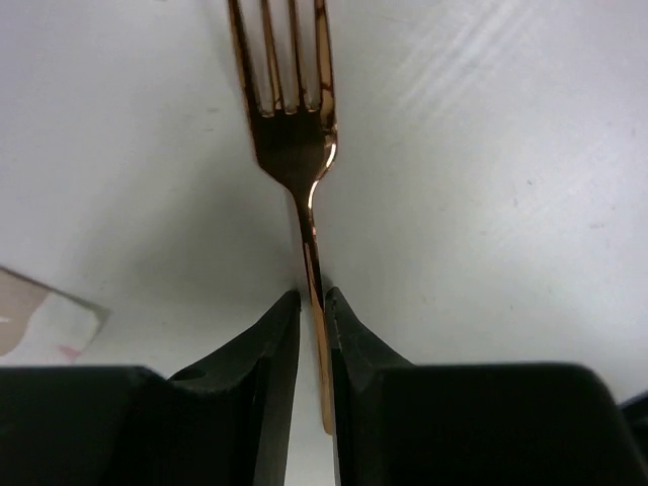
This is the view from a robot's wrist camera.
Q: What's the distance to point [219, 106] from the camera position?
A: From where the picture was taken, point [219, 106] is about 107 mm away.
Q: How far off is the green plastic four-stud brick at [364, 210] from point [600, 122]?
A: The camera can't see the green plastic four-stud brick from here.
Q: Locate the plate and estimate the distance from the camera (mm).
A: I can't tell, because I don't see any plate.
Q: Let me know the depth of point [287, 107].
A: Measured from the camera, point [287, 107] is 107 mm away.
